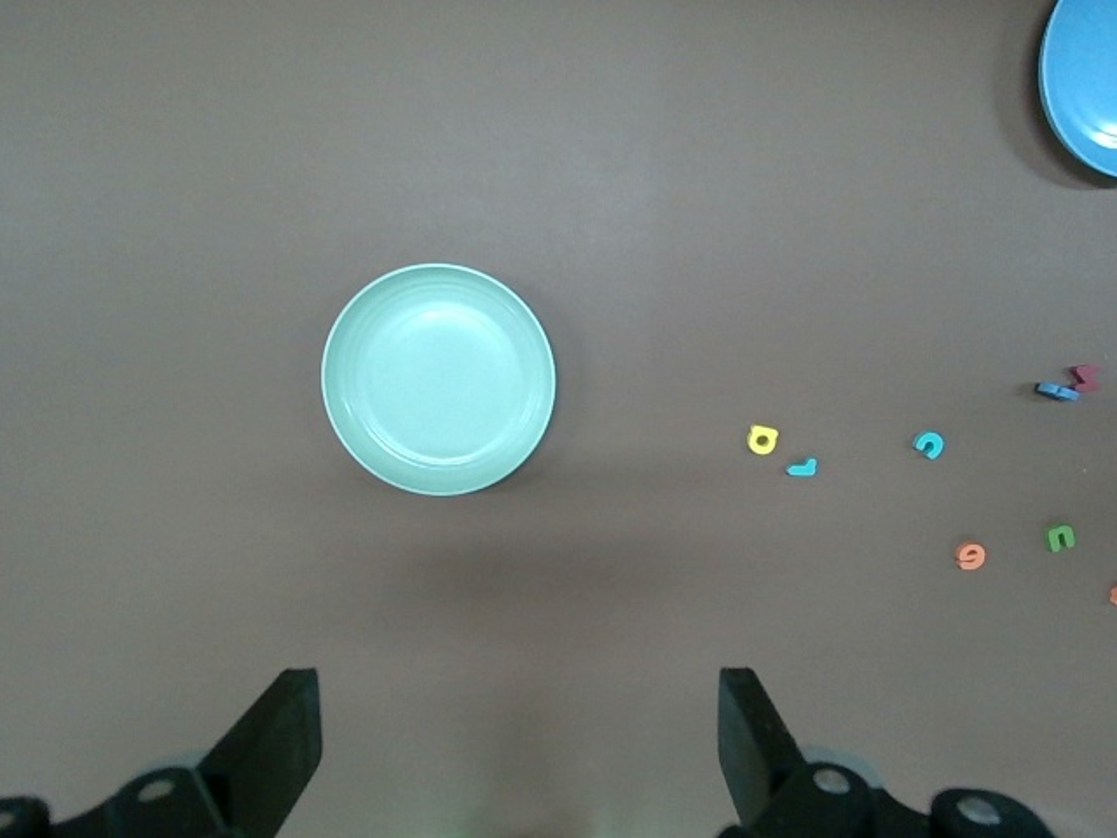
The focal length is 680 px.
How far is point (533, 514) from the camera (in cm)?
62.2
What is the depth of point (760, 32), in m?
0.56
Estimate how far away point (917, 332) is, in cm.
60.8
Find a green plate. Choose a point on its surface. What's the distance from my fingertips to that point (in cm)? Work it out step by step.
Where the fingertips would meet: pixel (521, 682), depth ≈ 16.4 cm
Green plate: pixel (438, 377), depth ≈ 59.2 cm
Ahead = object depth − fingertip depth = 59.2 − 16.4 = 42.8 cm
Right of the fingertips ≈ -9.9 cm
Down from the fingertips ≈ -10.5 cm
Total distance = √(ahead² + right² + down²) = √(42.8² + (-9.9)² + (-10.5)²) = 45.2 cm
